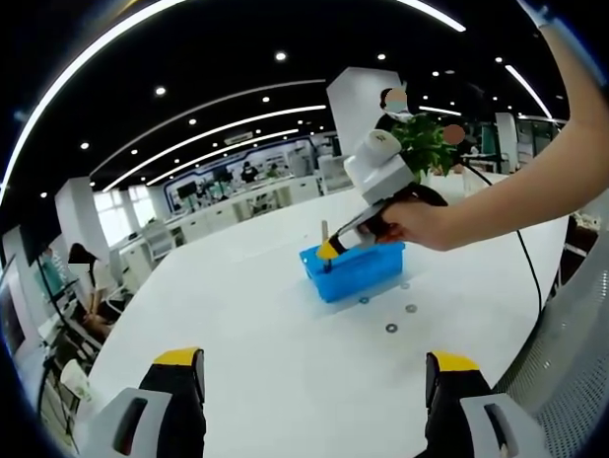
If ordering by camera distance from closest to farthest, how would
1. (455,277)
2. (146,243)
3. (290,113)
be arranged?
(455,277)
(146,243)
(290,113)

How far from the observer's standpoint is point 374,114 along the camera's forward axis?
2854 mm

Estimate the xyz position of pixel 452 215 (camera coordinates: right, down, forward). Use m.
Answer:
(0.155, -0.018, 0.179)

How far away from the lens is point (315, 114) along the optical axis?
505.3 cm

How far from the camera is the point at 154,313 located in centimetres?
40.7

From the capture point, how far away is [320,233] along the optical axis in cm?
63.1

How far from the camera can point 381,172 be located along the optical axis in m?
0.206

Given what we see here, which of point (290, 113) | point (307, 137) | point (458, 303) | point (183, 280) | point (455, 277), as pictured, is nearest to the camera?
point (458, 303)

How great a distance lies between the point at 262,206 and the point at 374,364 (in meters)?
4.635

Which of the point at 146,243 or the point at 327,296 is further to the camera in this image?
the point at 146,243

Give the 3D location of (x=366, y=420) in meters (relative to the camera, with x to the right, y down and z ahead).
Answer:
(0.055, 0.176, 0.125)

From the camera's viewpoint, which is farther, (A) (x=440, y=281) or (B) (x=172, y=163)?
(B) (x=172, y=163)

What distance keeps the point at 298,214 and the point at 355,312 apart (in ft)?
2.258

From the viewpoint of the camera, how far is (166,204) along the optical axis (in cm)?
507.6

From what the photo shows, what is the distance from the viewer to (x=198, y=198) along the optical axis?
16.636 feet

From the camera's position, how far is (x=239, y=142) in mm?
5108

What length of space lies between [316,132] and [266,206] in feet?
8.284

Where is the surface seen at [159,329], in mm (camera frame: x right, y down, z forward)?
(-329, 207, 338)

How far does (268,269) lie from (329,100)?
416.9 centimetres

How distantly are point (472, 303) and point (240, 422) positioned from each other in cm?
33.9

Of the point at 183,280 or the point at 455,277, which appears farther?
the point at 183,280

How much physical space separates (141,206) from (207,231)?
12.359 feet

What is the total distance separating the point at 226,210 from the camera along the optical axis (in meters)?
2.612
